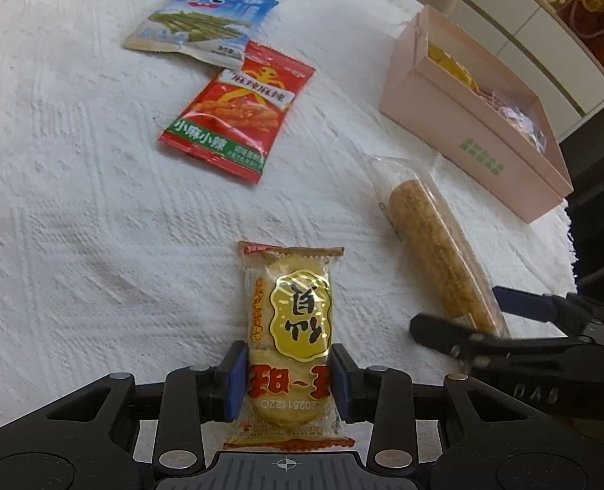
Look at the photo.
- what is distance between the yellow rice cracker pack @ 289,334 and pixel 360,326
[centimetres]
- 6.8 centimetres
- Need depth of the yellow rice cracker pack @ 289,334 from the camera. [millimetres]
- 133 millimetres
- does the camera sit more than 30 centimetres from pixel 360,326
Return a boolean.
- false
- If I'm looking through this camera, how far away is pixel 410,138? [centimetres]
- 29.4 centimetres
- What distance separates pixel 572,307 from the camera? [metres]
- 0.192 metres
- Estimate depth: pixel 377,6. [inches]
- 17.3 inches
